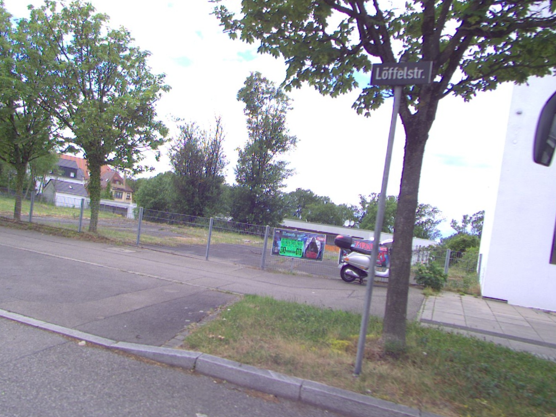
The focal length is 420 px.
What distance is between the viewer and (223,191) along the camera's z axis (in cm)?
4000

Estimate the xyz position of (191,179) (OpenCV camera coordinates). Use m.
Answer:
(-8.02, -2.57, 37.69)

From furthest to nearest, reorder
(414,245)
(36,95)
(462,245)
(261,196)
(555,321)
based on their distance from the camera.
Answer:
(261,196) → (462,245) → (36,95) → (555,321) → (414,245)

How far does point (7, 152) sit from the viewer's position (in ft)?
56.5

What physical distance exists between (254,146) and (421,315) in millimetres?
30871

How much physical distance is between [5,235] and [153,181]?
113 feet

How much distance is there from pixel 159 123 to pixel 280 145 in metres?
22.3

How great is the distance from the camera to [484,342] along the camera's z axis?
5596 millimetres

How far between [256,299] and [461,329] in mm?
3183

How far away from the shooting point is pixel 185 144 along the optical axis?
1451 inches

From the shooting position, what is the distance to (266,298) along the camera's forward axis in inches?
267

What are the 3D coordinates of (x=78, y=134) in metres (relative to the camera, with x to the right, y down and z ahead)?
(-6.84, -2.43, 13.71)

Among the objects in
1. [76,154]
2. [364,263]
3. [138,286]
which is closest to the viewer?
[138,286]

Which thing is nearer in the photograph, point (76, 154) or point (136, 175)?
point (76, 154)

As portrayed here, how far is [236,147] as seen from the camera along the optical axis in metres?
37.4

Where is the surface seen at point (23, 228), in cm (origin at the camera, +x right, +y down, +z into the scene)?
(-884, 66, 1362)

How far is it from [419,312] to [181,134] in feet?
115

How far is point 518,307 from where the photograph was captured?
970 centimetres

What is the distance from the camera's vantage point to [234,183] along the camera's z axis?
126 feet

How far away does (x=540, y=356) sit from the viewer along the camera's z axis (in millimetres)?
5542

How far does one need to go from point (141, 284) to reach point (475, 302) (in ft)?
23.8

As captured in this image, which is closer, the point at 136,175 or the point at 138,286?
the point at 138,286

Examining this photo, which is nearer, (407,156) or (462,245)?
(407,156)
